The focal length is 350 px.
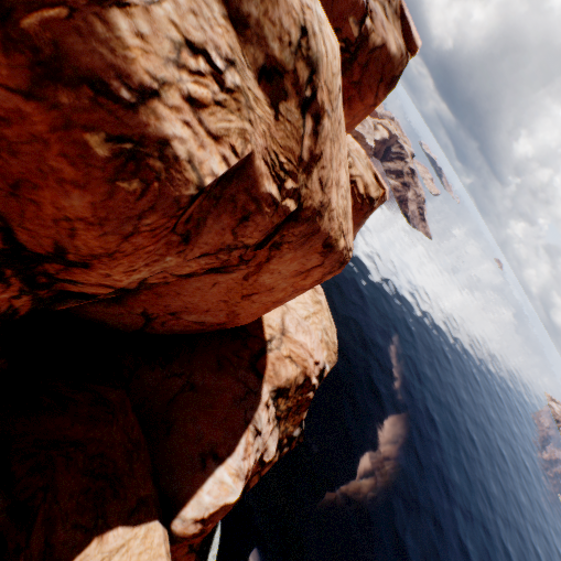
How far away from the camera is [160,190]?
5769mm

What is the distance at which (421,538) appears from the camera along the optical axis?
4933 cm

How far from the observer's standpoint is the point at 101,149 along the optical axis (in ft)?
16.8

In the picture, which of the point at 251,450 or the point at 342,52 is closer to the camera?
the point at 342,52

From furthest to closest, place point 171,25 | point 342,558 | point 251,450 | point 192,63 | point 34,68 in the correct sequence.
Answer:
point 342,558 > point 251,450 > point 192,63 > point 171,25 > point 34,68

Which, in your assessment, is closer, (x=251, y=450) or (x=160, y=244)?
(x=160, y=244)

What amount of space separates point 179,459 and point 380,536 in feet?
131

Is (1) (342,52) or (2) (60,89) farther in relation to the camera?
(1) (342,52)

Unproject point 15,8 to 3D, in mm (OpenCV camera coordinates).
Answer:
(-3223, -3319, 4213)

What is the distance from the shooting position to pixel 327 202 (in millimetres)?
11937

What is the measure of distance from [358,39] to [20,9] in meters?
13.2

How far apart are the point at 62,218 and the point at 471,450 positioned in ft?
302

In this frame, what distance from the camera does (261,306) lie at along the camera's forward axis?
16.0 metres

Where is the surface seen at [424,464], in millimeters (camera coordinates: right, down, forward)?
(23803, 30295, 58971)

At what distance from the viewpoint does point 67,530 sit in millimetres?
9305

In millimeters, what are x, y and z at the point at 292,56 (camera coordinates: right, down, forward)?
(285, -5288, 8186)

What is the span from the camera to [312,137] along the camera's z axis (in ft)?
32.0

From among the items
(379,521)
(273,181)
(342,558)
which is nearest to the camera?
(273,181)

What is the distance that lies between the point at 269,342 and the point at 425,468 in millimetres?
53433

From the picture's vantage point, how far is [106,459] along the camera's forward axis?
10728mm

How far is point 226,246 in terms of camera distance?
8989 mm

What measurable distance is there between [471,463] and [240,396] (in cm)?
7667

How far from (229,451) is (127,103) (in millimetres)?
14994
